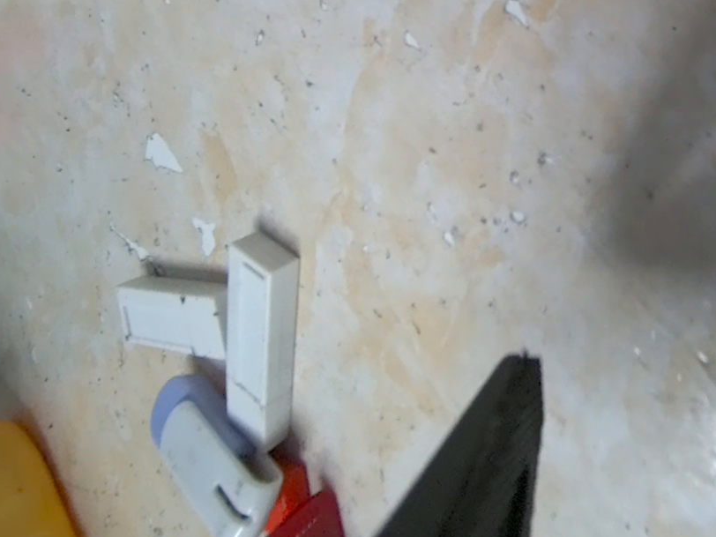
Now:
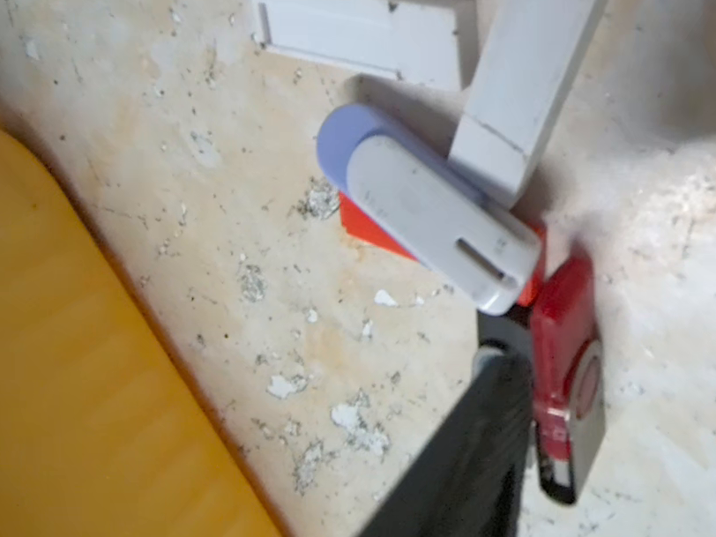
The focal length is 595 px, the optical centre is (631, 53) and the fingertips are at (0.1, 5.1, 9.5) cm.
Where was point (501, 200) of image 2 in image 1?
[257, 446]
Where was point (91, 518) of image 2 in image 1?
out of view
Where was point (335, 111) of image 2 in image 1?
[167, 384]
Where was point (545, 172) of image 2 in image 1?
[296, 416]
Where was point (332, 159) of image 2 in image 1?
[156, 426]
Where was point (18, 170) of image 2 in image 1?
[16, 459]
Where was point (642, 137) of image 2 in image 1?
[338, 379]
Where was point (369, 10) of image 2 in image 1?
[173, 303]
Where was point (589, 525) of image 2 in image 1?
out of view
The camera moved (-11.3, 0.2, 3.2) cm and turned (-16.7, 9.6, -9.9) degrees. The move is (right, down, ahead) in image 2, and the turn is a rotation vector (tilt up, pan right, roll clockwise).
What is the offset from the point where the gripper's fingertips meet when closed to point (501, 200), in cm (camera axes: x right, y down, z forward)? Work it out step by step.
Match in image 1: (257, 446)
Lens distortion: small
Without the rotation = (257, 446) rotated by (16.7, -9.6, 9.9) degrees = (112, 191)
Disparity in x = 112 − 501 = -389 px
Pixels from centre = 112 − 631 = -519 px
Depth = (focal length × move right − pixels from centre × move ahead) / disparity = (595 × (-11.3) − (-519) × 3.2) / (-389) = (-6723.5 − (-1660.8)) / (-389) = -5062.7 / (-389) = 13.0 cm
Right of the camera ≈ -2.9 cm
Down from the camera ≈ 3.0 cm
Offset = (right, down, depth) − fingertips = (-2.9, 3.0, 13.0) − (0.1, 5.1, 9.5) = (-3.0, -2.1, 3.5) cm
Would the fingertips close on that exact spot? no
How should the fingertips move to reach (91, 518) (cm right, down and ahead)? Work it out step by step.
Match in image 1: out of view, so can't triangulate
Depth ≈ 18.2 cm
Right of the camera ≈ -16.6 cm
Down from the camera ≈ 13.3 cm
Offset = (right, down, depth) − fingertips = (-16.6, 13.3, 18.2) − (0.1, 5.1, 9.5) = (-16.7, 8.2, 8.7) cm
Would the fingertips close on that exact spot? no
